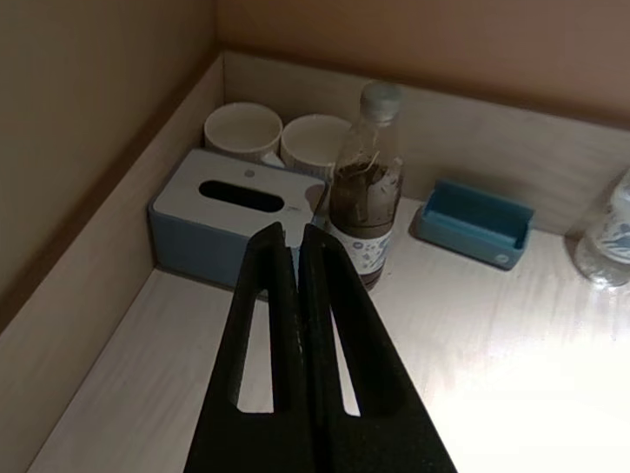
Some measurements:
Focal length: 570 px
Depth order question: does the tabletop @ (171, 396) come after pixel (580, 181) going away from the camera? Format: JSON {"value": false}
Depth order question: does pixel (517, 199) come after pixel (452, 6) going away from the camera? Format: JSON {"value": true}
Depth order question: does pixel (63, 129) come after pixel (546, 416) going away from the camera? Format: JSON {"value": false}
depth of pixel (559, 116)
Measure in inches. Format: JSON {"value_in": 23.9}
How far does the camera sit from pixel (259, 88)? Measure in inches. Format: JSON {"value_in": 26.2}
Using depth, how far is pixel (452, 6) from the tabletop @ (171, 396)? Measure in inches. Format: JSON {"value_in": 17.8}
